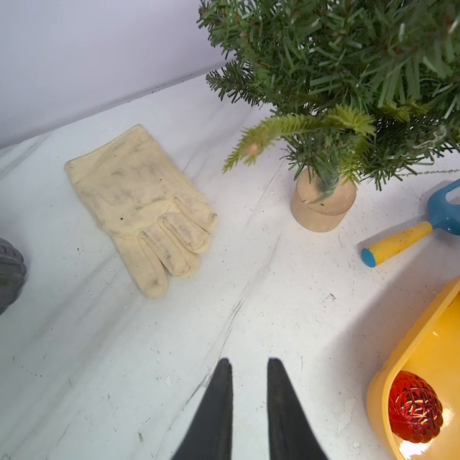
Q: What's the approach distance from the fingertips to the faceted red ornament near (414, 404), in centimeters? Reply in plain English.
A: Only counting the approach direction, the faceted red ornament near (414, 404) is forward of the fingertip plane by 8.7 centimeters.
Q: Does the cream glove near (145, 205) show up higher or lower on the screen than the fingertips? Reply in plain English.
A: The cream glove near (145, 205) is higher in the frame.
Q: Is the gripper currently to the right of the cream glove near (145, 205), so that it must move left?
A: yep
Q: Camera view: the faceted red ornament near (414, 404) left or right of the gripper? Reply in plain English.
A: From the hand's current position, the faceted red ornament near (414, 404) is to the right.
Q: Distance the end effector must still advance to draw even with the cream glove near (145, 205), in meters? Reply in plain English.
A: Looking down the gripper's axis, the fingertips are behind the cream glove near (145, 205) by 0.277 meters.
